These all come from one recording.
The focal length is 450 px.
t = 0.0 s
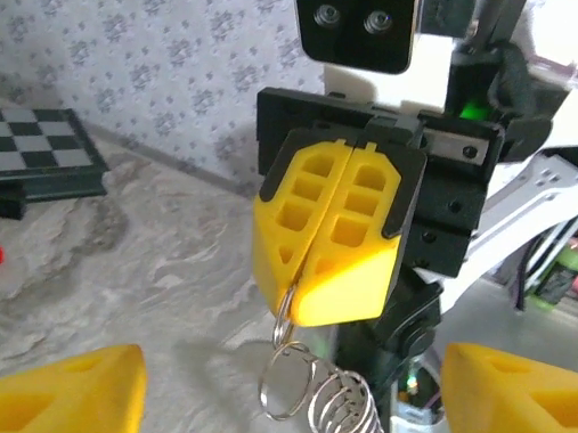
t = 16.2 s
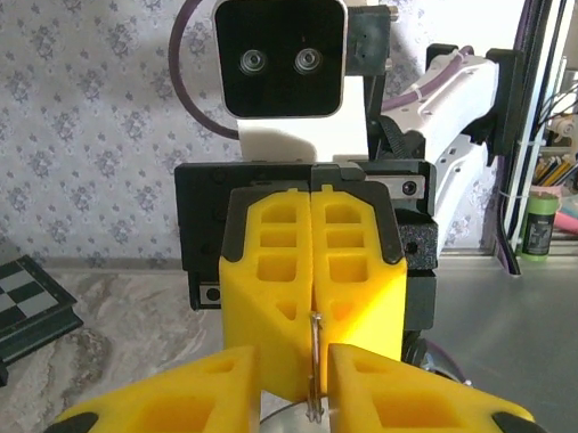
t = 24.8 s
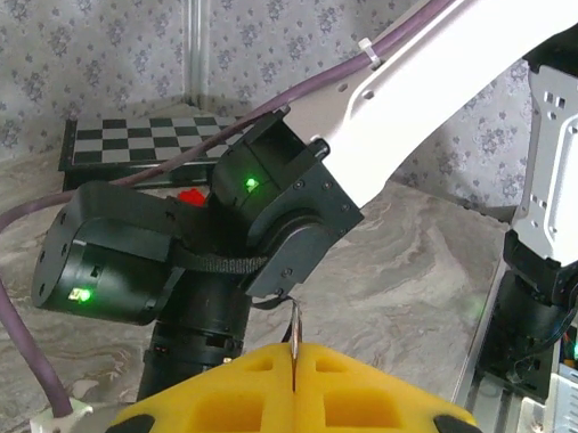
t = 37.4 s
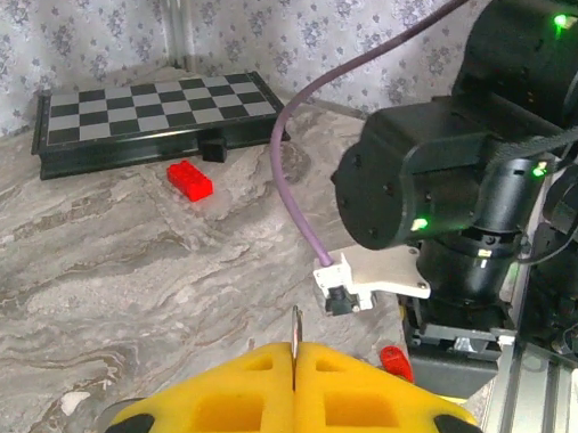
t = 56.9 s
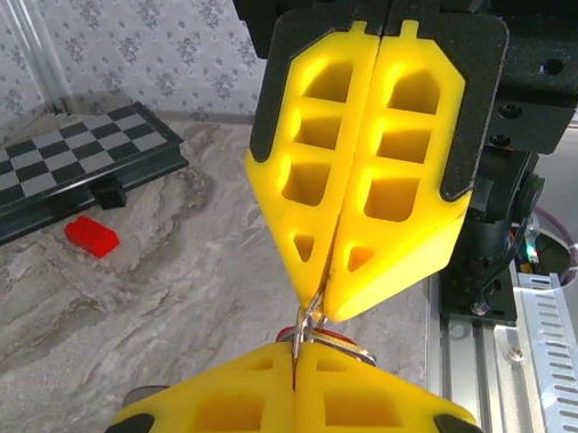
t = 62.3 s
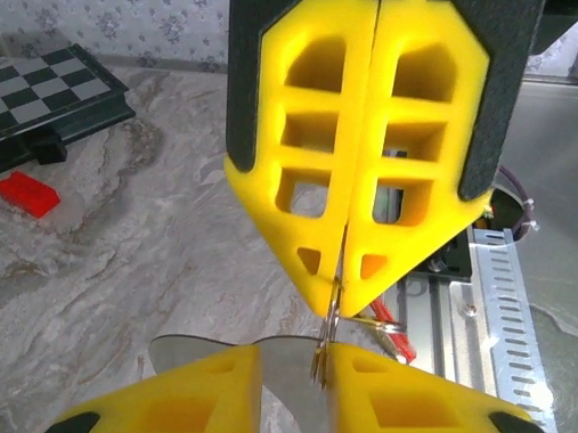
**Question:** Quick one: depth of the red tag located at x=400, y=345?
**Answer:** Approximately 379 millimetres.

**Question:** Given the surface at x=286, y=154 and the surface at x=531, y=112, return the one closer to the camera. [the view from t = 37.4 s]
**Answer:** The surface at x=531, y=112.

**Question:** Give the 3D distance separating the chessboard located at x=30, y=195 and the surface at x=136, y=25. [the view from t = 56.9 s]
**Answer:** Approximately 374 millimetres.

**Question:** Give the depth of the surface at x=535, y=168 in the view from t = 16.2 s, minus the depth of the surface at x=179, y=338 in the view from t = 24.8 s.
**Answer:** 430 millimetres.

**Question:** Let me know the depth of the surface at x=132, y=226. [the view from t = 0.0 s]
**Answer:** Approximately 589 millimetres.

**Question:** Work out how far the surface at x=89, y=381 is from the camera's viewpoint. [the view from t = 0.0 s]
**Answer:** Approximately 75 millimetres.

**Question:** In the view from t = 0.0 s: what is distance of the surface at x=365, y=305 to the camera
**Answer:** Approximately 148 millimetres.

